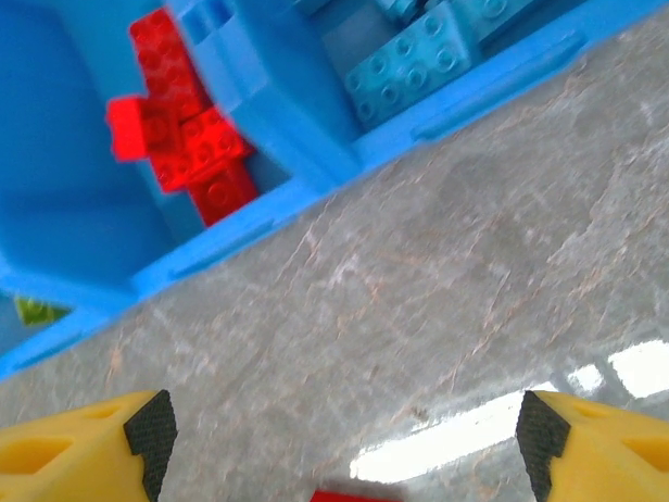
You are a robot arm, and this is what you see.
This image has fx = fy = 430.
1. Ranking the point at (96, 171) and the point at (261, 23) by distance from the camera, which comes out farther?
The point at (96, 171) is further.
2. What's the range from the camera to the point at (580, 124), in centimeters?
21.3 cm or so.
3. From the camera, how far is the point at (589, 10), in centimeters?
The camera is 15.7 cm from the point at (589, 10).
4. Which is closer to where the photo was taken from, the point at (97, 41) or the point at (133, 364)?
The closer one is the point at (97, 41).
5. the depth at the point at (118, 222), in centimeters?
26.0 cm.
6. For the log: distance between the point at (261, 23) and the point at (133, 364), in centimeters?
Somewhere around 28.0 cm.
